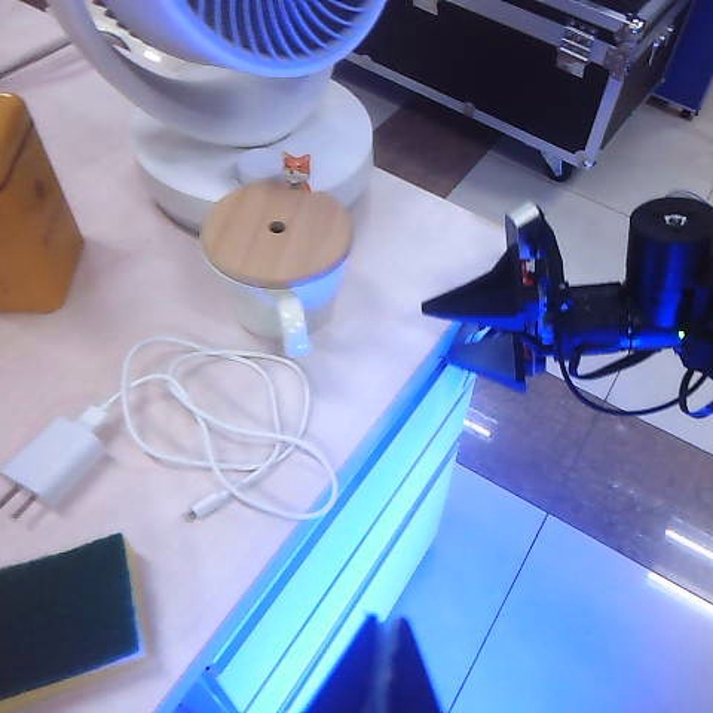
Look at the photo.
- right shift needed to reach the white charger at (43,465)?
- no
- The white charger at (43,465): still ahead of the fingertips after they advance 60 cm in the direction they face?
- no
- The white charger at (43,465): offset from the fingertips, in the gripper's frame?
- left: 24.3 cm, down: 17.9 cm, forward: 26.3 cm
